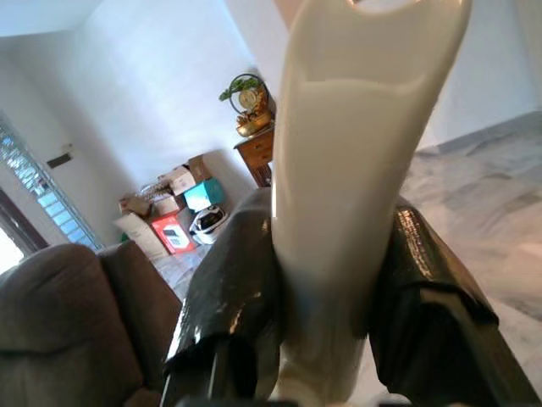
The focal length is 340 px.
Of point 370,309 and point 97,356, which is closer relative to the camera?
point 370,309

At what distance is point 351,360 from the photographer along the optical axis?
77 mm

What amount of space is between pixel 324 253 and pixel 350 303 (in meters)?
0.01

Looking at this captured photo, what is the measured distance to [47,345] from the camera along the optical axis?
0.79m

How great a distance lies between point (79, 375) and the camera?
779 mm

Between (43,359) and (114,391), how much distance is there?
0.19 meters

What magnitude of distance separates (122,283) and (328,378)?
88.1cm

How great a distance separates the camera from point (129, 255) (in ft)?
2.86

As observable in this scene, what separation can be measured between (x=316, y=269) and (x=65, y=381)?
0.96 m

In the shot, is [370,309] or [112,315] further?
[112,315]

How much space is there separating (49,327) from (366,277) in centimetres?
92.3

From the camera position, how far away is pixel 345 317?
66 mm

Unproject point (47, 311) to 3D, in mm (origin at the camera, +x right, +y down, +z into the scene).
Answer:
(-501, 251, 765)

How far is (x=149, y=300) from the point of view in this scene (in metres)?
0.88

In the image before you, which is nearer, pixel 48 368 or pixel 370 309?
pixel 370 309

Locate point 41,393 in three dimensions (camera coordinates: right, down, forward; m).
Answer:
(-0.557, 0.471, 0.833)

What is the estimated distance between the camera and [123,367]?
0.81 meters

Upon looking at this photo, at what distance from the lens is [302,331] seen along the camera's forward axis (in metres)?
0.07

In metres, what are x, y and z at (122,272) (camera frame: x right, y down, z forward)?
(-0.374, 0.183, 0.856)

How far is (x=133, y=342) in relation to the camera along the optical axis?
850 millimetres

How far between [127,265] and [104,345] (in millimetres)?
186
